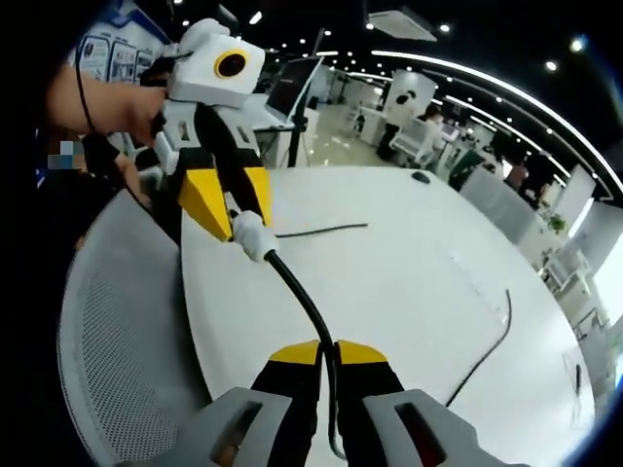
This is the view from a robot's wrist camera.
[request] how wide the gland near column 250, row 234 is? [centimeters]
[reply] Around 1.8 cm, I'd say.
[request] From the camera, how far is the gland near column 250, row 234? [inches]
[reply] It's roughly 4.4 in from the lens.
